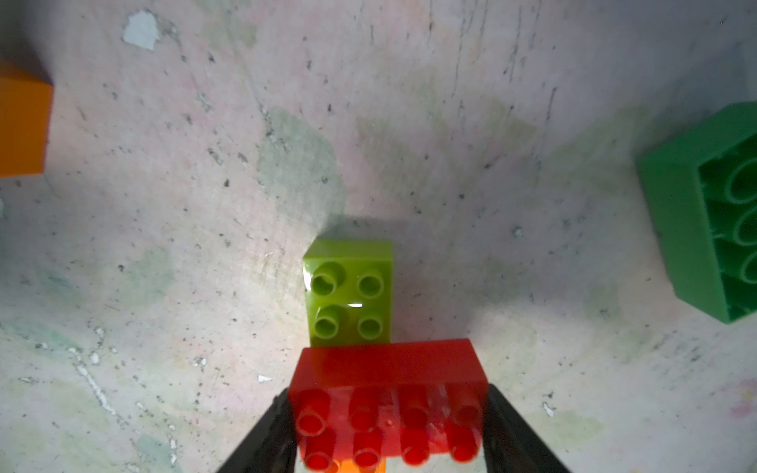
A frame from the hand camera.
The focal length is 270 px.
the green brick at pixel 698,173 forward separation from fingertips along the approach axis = 2 centimeters.
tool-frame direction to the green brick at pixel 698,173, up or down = Up.
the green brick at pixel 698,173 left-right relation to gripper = Right.
